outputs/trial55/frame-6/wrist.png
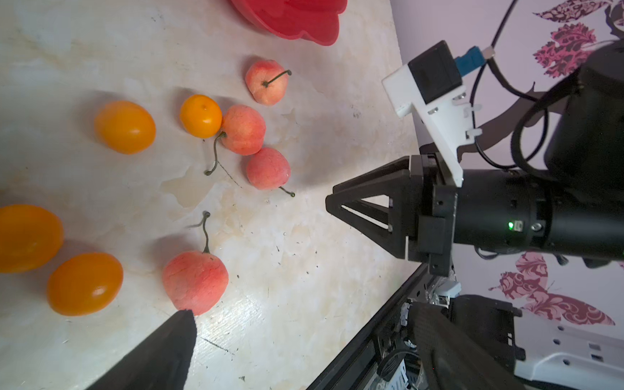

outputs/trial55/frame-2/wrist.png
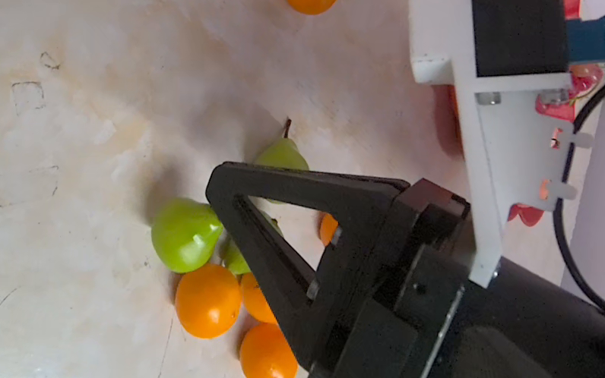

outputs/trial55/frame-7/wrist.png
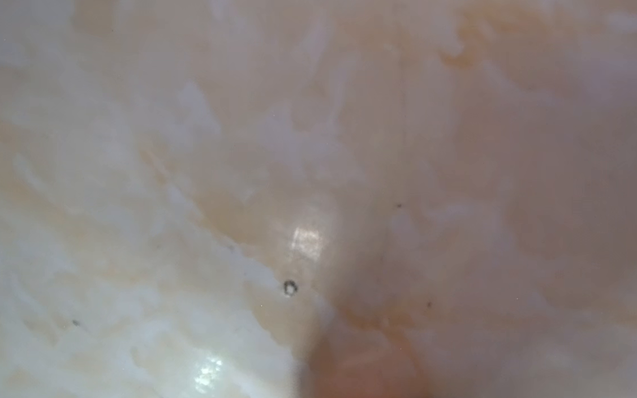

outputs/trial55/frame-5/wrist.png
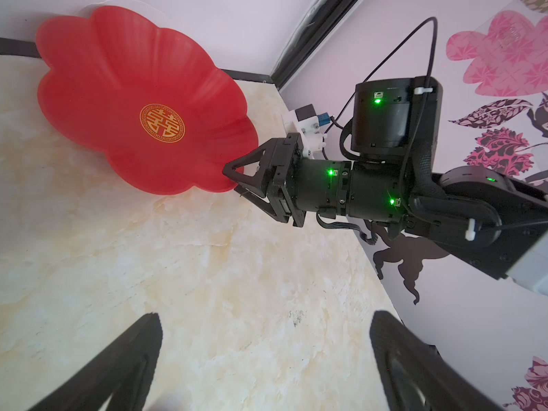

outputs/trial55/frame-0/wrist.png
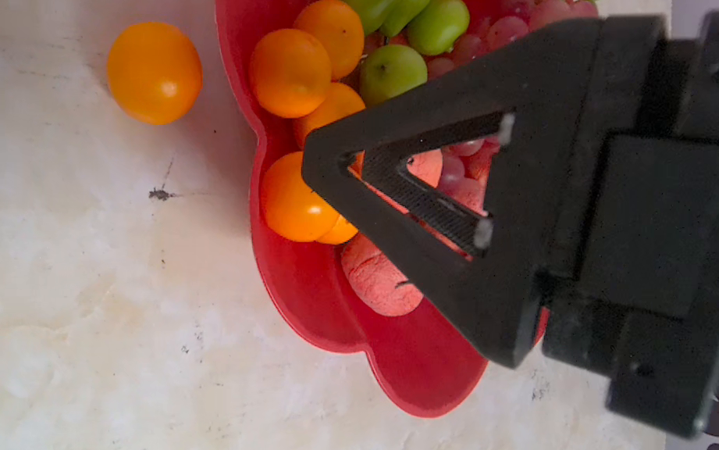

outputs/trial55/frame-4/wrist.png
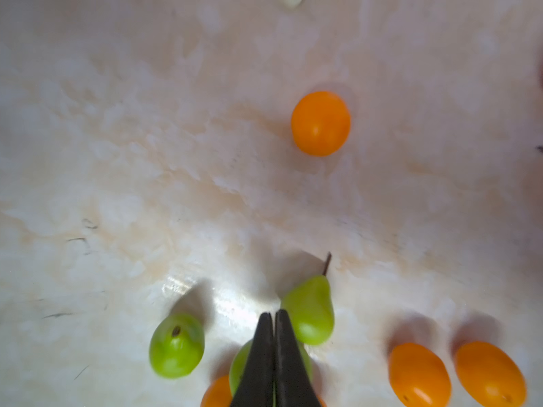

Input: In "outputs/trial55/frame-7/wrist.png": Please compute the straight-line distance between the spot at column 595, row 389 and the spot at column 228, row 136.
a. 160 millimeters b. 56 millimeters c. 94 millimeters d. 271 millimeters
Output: c. 94 millimeters
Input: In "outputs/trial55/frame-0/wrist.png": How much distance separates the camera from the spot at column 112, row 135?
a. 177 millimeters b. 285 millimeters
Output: a. 177 millimeters
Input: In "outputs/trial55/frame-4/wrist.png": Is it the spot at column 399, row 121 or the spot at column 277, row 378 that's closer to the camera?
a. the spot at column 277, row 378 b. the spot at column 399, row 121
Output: a. the spot at column 277, row 378
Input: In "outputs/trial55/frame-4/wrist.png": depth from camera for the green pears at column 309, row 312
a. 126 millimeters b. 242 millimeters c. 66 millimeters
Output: a. 126 millimeters
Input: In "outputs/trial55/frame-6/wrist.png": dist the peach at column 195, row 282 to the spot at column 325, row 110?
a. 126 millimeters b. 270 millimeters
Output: b. 270 millimeters
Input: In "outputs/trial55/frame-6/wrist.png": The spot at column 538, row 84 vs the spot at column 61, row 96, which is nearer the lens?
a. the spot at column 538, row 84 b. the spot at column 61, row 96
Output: b. the spot at column 61, row 96
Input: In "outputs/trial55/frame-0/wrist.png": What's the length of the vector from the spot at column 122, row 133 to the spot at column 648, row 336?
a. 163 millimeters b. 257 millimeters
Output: a. 163 millimeters
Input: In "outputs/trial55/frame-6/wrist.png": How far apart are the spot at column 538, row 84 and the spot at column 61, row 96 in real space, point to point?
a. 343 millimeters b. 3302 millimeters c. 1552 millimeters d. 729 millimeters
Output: d. 729 millimeters
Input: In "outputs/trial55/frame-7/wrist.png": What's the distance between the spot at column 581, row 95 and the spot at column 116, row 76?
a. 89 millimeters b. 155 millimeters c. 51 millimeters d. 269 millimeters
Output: a. 89 millimeters
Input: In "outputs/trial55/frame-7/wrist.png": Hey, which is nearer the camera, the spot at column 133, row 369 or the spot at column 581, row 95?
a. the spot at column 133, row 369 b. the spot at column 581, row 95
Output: b. the spot at column 581, row 95
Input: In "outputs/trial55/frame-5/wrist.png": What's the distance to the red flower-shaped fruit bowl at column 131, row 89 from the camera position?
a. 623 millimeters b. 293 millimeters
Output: b. 293 millimeters
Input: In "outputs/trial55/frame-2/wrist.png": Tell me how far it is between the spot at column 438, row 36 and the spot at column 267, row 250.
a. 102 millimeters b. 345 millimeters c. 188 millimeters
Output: a. 102 millimeters
